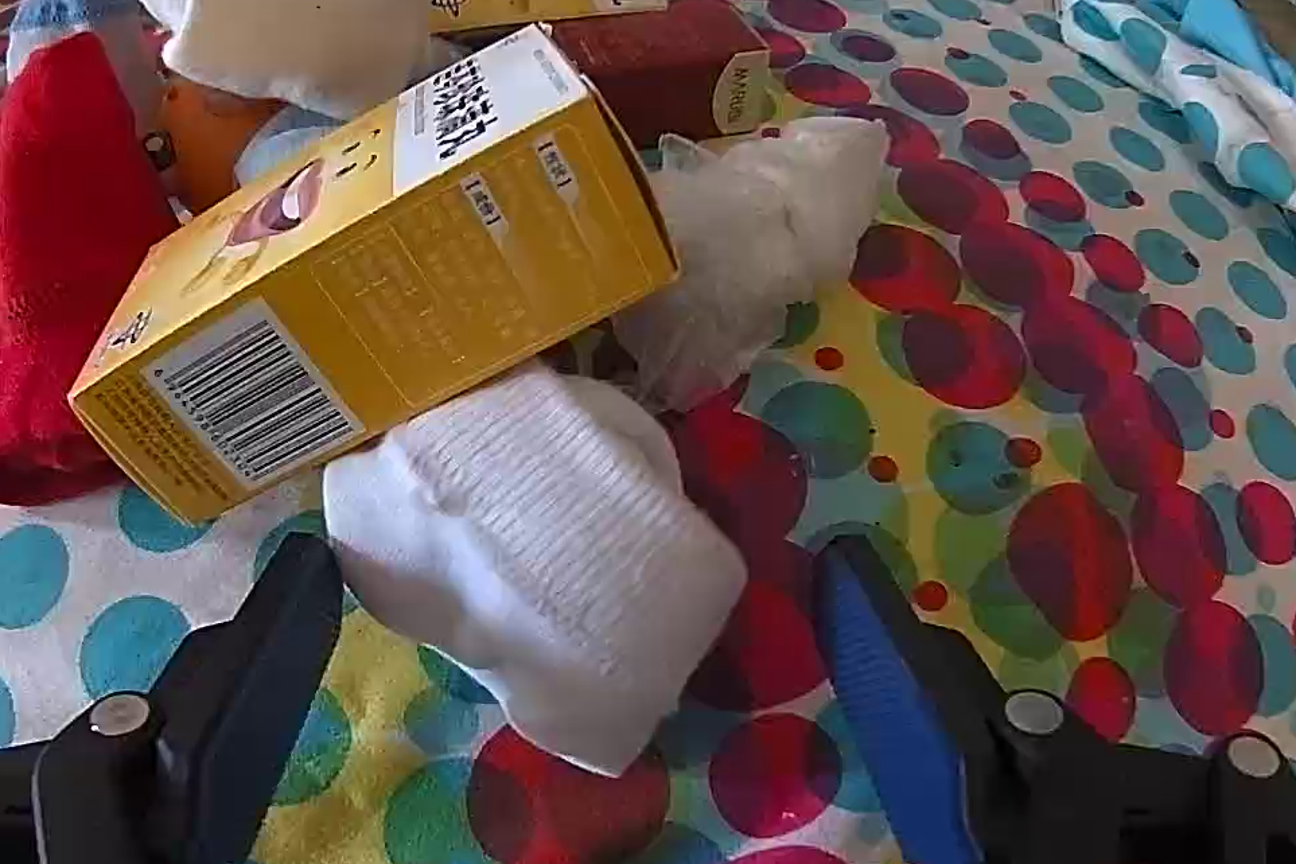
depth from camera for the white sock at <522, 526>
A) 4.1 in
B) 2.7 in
A)
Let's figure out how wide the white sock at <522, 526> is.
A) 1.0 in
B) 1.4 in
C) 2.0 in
C)
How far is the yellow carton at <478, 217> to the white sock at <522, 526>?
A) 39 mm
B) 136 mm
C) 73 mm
A)
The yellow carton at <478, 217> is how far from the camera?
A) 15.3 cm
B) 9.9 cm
B)
